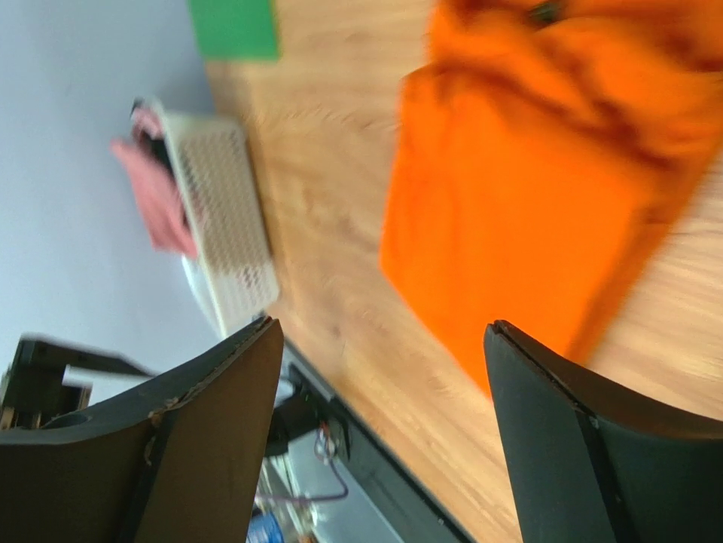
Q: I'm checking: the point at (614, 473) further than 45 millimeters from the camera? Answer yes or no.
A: yes
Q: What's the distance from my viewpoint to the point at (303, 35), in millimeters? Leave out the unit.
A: 443
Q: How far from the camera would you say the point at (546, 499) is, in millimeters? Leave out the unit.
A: 91
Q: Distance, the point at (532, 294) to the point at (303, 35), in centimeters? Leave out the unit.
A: 32.8
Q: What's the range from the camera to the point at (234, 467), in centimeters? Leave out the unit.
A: 10.6
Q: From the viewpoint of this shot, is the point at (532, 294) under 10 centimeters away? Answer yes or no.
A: no
